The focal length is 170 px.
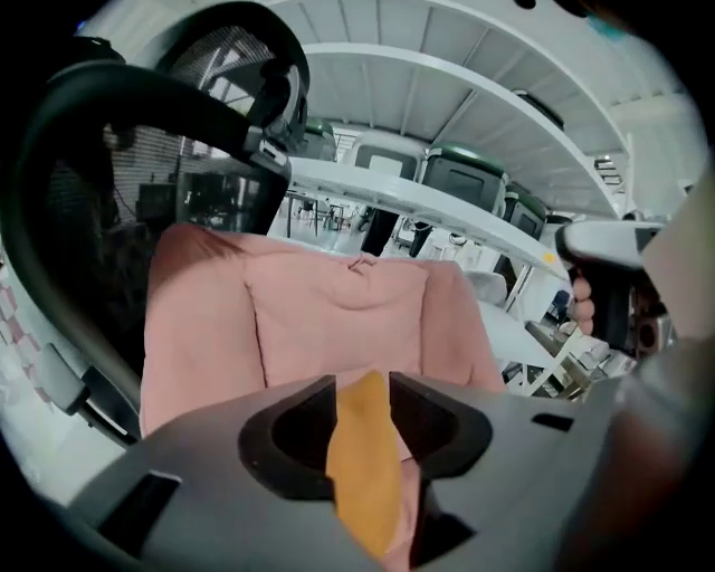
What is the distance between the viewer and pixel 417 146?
0.501 metres

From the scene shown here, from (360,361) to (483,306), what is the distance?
3.506 feet

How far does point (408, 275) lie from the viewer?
345 mm

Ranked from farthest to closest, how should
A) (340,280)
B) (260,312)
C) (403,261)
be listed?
1. (403,261)
2. (340,280)
3. (260,312)

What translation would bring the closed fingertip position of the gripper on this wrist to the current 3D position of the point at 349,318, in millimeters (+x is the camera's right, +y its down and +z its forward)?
(-24, -4, 152)

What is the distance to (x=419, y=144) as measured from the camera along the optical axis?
0.506m

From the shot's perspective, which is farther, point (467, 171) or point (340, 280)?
point (467, 171)

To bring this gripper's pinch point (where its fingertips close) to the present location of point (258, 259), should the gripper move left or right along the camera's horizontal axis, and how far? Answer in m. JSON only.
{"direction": "left", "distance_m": 0.151}

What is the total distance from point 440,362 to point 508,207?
0.658 meters

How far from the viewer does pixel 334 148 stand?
22.08 inches

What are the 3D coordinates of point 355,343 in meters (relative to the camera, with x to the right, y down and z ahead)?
(-0.006, 0.093, 0.271)

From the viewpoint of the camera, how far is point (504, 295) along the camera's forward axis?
40.35 inches

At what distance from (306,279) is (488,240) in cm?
58.7

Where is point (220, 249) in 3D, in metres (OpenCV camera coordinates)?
(-0.178, -0.049, 0.178)

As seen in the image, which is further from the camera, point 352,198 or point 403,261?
point 352,198

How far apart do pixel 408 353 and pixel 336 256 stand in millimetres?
266

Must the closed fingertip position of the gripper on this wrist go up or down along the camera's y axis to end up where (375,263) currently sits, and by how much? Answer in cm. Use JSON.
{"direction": "up", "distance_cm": 10.2}

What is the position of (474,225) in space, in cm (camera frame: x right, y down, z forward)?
(30.0, -16.4, 37.6)

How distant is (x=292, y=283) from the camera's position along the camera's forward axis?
225 millimetres

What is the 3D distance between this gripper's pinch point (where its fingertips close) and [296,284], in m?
0.162

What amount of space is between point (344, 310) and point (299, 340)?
8.0 centimetres

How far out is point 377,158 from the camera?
52.2 centimetres

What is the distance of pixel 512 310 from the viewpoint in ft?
3.267

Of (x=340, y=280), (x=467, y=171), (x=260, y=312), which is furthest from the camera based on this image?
(x=467, y=171)

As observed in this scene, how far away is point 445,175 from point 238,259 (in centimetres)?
59.5

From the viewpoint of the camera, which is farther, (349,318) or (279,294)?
(349,318)

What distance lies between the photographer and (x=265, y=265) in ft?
0.710
